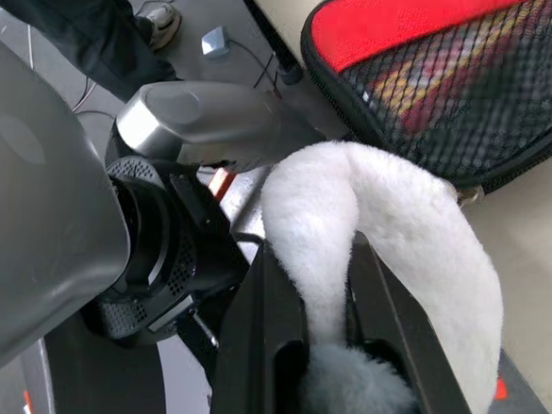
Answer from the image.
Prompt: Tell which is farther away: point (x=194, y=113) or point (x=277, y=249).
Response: Point (x=194, y=113).

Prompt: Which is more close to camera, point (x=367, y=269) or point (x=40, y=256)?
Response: Point (x=367, y=269).

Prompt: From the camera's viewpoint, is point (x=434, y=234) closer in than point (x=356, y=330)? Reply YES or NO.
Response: NO.

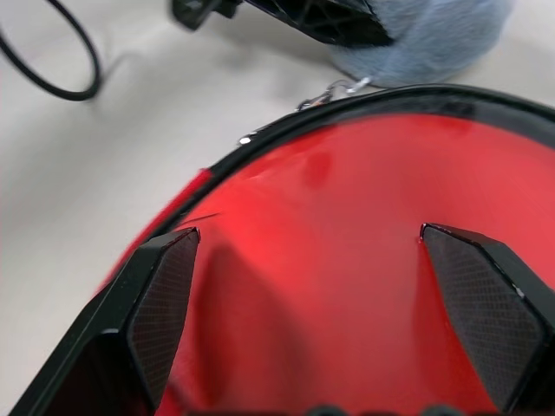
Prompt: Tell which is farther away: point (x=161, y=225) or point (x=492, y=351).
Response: Point (x=161, y=225).

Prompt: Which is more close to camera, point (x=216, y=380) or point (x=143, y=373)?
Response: Point (x=143, y=373).

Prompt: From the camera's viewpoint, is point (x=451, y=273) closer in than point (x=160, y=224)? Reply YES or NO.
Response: YES.

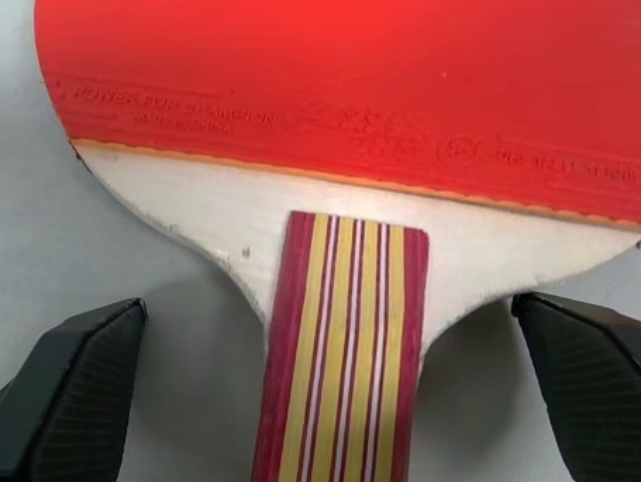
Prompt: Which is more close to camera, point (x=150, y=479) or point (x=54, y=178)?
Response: Point (x=150, y=479).

